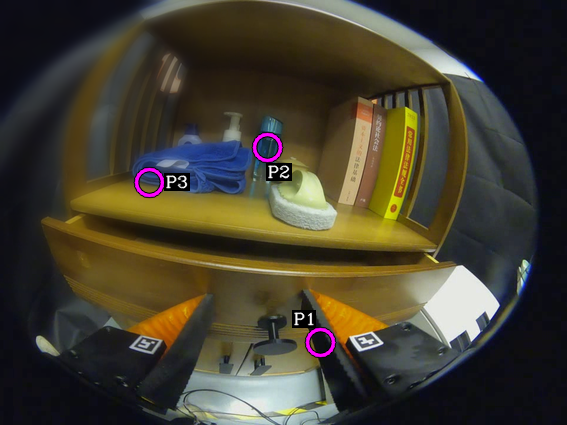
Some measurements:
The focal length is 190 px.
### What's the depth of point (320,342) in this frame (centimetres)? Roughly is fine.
I'd estimate 8 centimeters.

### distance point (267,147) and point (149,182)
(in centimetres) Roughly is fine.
Around 29 centimeters.

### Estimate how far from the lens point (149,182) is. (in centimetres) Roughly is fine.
About 25 centimeters.

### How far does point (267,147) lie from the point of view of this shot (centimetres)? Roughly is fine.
It's roughly 45 centimeters from the lens.

